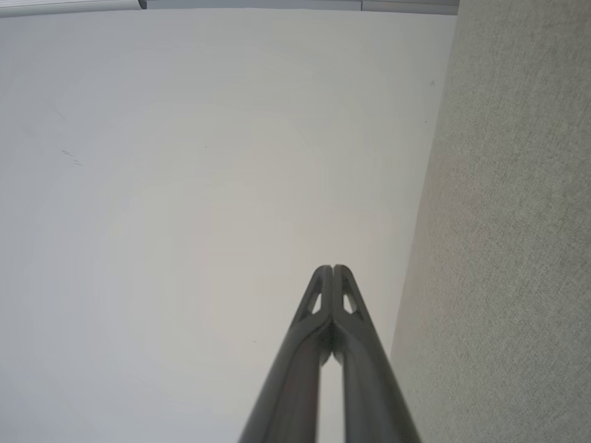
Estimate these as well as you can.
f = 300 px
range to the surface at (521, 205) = 17 cm
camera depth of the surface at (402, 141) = 54 cm
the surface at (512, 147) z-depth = 18 cm
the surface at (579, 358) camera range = 13 cm
